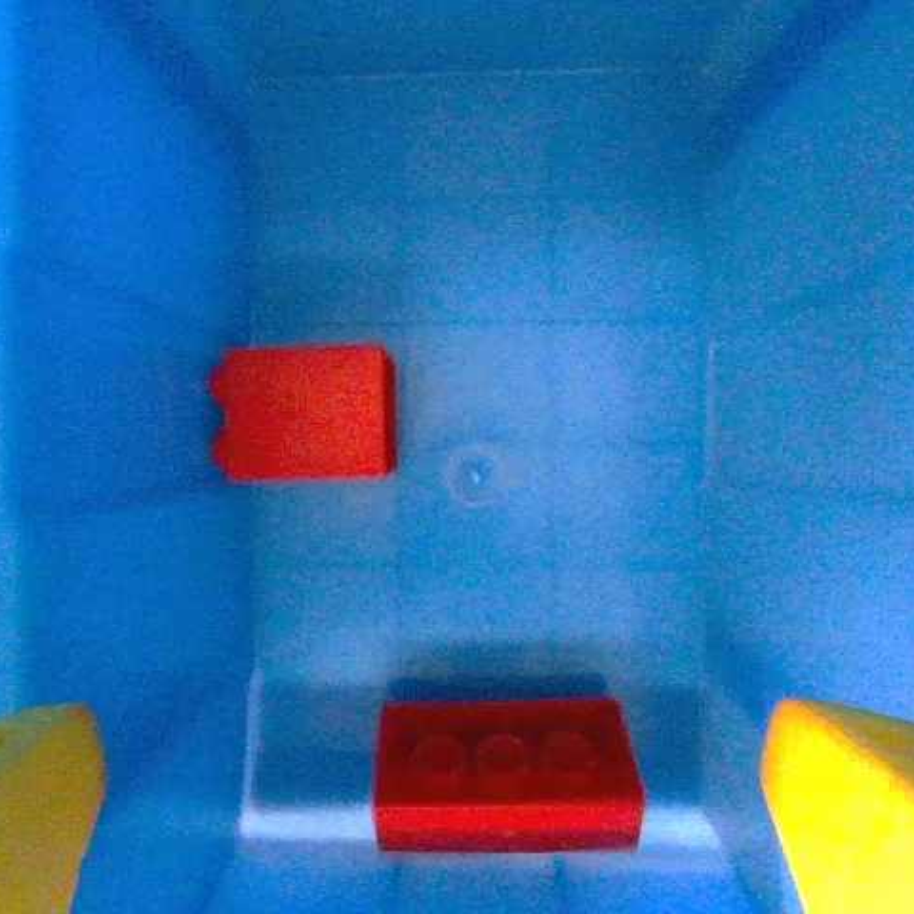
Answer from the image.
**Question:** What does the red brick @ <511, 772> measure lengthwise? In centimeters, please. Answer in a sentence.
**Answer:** The real-world length of the red brick @ <511, 772> comes to approximately 6.2 centimeters.

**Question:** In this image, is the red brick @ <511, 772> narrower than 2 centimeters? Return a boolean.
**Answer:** false

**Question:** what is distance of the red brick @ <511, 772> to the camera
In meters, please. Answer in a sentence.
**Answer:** The range from the camera to the red brick @ <511, 772> is 0.173 meters.

